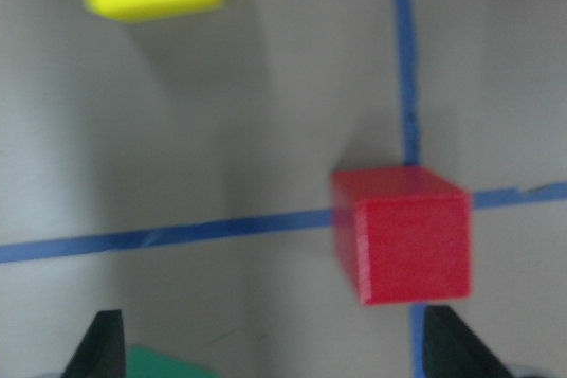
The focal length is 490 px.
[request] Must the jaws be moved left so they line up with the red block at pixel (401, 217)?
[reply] No.
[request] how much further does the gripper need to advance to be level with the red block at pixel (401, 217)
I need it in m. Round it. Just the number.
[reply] 0.05
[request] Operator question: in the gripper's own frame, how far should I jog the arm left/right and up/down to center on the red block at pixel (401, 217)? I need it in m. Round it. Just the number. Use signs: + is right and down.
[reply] (0.06, -0.02)
